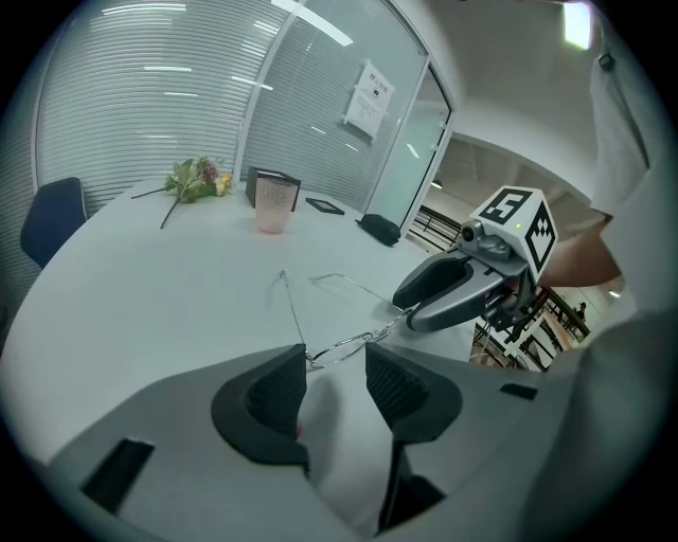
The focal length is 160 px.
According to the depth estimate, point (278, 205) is 27.1 cm from the camera.
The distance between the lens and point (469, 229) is 15.2 cm.
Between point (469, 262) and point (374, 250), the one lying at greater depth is point (374, 250).
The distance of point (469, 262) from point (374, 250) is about 26.4 cm.
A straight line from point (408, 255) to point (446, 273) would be 31.5 cm long.
